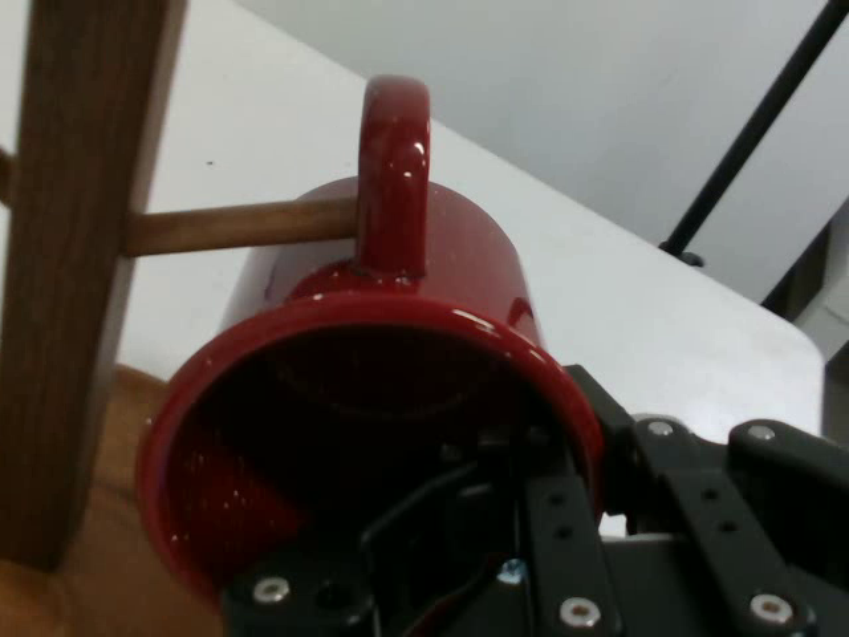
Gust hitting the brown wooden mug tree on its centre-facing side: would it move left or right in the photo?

left

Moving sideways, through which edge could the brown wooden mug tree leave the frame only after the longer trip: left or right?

right

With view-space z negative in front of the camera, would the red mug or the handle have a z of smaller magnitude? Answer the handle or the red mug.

the handle

